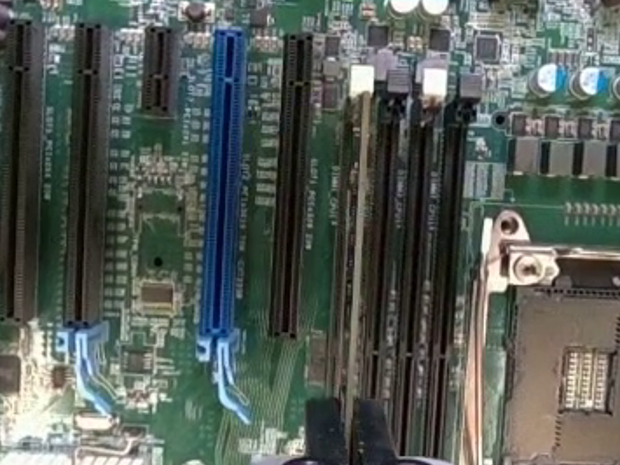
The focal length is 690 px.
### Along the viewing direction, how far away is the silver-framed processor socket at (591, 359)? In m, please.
0.22

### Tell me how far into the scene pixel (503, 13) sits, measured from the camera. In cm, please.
21

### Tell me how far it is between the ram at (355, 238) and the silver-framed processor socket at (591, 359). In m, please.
0.08

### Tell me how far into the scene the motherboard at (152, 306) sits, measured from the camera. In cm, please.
21

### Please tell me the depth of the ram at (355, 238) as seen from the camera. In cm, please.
20

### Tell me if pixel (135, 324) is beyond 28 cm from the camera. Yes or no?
No.

